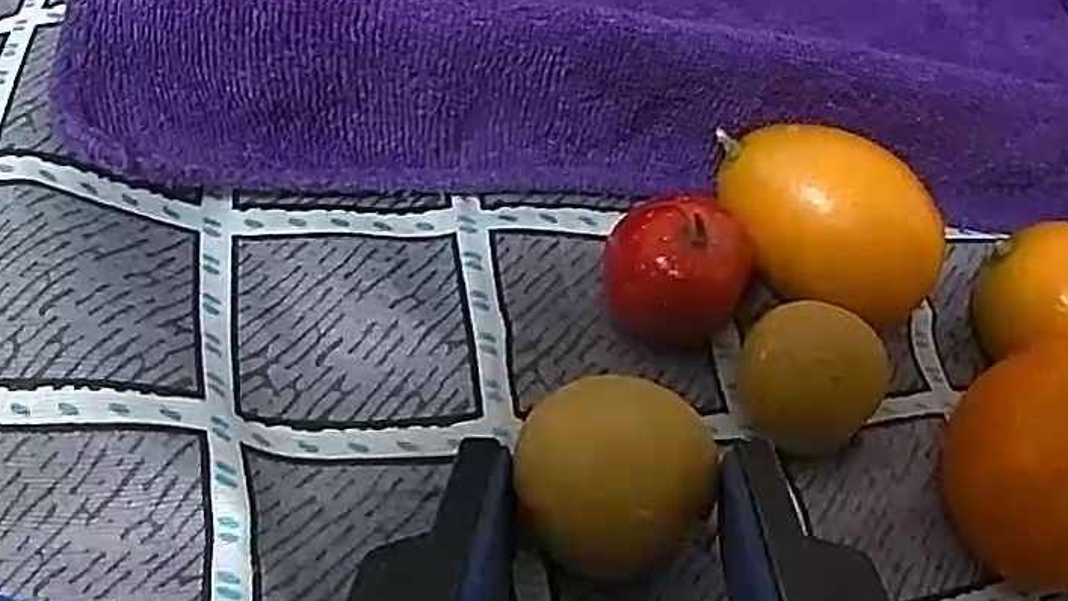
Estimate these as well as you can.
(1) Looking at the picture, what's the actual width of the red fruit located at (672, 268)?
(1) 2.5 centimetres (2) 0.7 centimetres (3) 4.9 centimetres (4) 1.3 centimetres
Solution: 1
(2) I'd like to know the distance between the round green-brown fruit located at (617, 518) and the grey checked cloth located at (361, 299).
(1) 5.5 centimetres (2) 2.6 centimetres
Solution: 1
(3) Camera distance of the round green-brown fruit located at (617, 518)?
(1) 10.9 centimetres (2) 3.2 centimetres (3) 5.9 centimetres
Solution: 1
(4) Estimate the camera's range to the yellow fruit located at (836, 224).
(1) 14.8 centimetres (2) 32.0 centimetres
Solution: 1
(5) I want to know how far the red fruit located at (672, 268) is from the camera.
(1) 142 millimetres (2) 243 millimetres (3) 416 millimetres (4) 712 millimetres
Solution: 1
